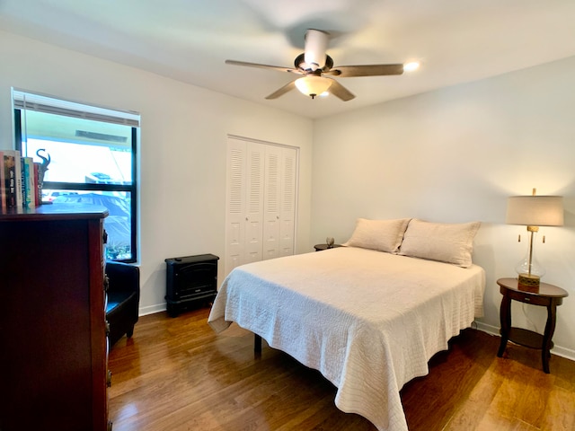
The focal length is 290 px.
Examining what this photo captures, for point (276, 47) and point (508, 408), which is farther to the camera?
point (276, 47)

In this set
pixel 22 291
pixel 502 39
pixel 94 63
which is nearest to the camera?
pixel 22 291

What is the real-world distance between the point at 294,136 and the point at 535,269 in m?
3.23

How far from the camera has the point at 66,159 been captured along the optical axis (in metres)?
2.65

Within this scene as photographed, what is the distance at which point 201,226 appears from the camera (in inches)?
137

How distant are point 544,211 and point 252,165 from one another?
306cm

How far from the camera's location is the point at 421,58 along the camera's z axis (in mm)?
2504

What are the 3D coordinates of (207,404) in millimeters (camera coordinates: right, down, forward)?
(-496, 1179, 1783)

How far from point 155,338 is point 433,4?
10.9 ft

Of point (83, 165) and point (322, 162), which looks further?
point (322, 162)

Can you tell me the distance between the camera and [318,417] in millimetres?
1694

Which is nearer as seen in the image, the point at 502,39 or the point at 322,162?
the point at 502,39

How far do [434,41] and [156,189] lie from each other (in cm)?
291

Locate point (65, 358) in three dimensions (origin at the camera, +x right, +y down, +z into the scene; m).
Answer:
(-0.75, 0.49, 0.97)

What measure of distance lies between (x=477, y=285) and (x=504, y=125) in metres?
1.57

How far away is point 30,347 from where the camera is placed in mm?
925

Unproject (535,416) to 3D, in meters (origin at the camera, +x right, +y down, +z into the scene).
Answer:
(1.51, 1.23, 1.75)

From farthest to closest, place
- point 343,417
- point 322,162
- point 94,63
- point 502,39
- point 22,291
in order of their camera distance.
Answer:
point 322,162, point 94,63, point 502,39, point 343,417, point 22,291

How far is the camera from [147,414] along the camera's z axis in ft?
5.54

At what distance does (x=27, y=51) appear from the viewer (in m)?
2.35

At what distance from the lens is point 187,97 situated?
324cm

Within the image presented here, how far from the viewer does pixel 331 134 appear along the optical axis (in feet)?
14.2

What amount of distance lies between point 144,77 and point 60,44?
0.68 meters
